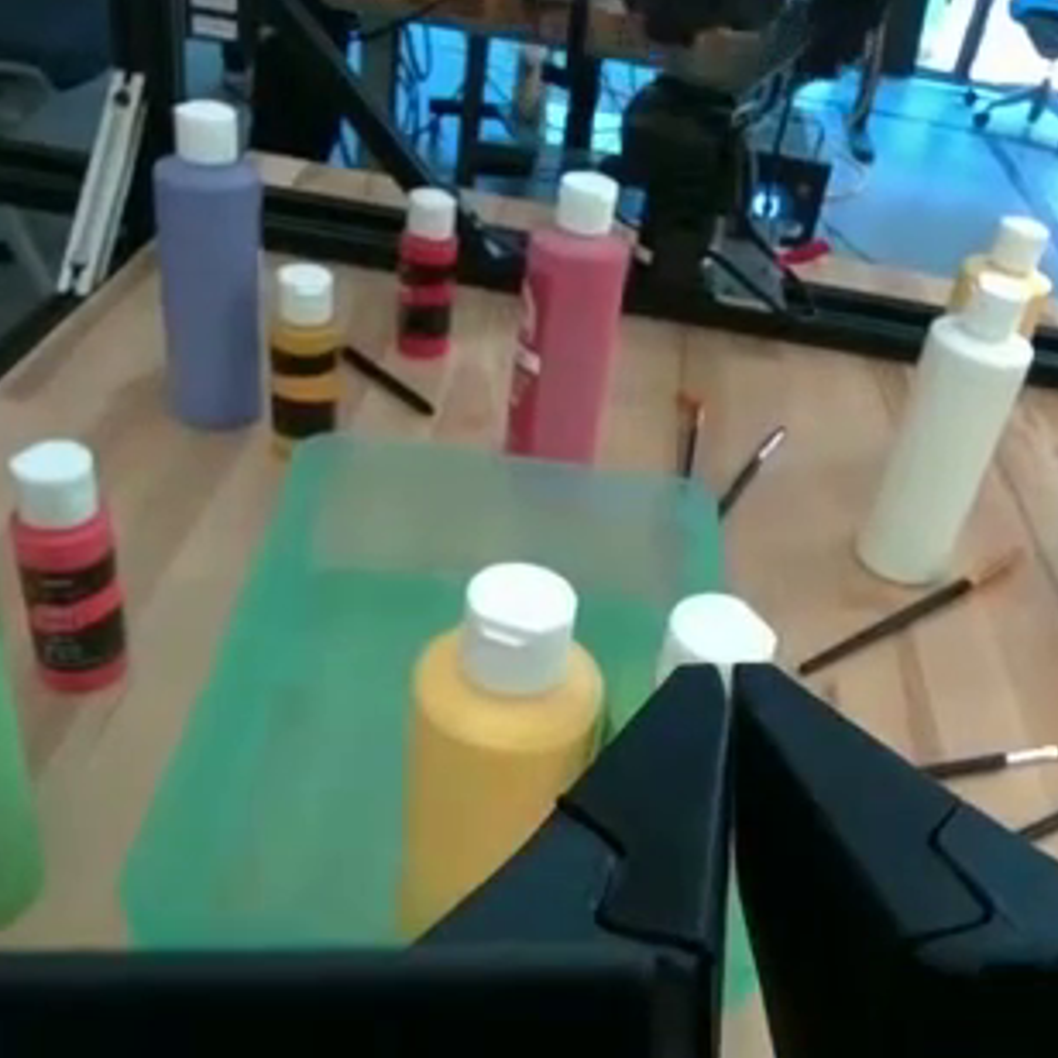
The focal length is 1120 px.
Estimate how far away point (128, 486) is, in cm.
54.6
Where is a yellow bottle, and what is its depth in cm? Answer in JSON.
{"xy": [1018, 242], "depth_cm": 59.6}
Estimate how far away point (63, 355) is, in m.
0.631
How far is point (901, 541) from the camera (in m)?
0.581
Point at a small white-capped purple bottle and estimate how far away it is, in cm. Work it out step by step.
Position in the image: (204, 180)
Opposite edges: (204, 100), (214, 427)
Apparent size = sqrt((214 - 204)^2 + (427 - 100)^2) = 327 px
Physical size ≈ 16.4 cm
Distance from the camera = focal length * physical size / apparent size = 1120 * 16.4 / 327 = 56.2 cm
